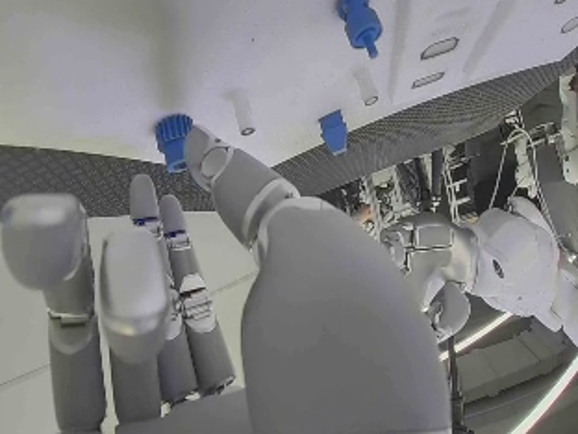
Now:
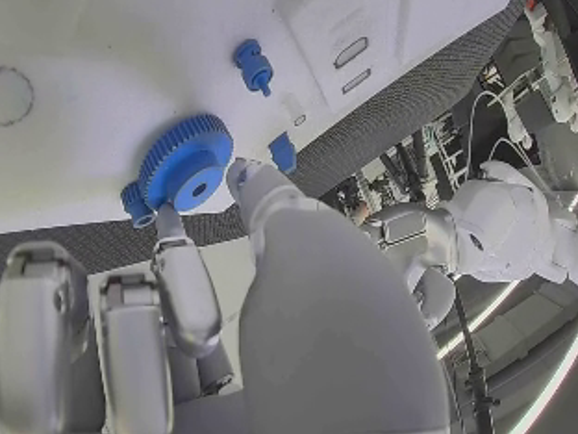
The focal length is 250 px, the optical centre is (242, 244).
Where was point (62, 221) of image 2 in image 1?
[75, 146]
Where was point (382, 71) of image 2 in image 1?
[449, 79]
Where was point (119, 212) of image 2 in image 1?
[150, 150]
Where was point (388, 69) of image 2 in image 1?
[453, 79]
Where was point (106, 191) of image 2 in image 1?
[140, 120]
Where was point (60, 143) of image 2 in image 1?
[102, 30]
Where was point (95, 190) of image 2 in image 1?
[127, 113]
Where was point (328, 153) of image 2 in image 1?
[363, 146]
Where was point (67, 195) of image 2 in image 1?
[91, 111]
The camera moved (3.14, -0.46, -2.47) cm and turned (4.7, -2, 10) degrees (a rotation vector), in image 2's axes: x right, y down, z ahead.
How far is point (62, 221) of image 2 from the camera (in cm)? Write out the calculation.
Same point in image 1: (75, 146)
Lens distortion: too large to triangulate
Depth by eye: about 13.9 cm
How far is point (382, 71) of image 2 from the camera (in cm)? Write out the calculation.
Same point in image 1: (449, 79)
Lens distortion: too large to triangulate
Depth by eye: about 16.5 cm
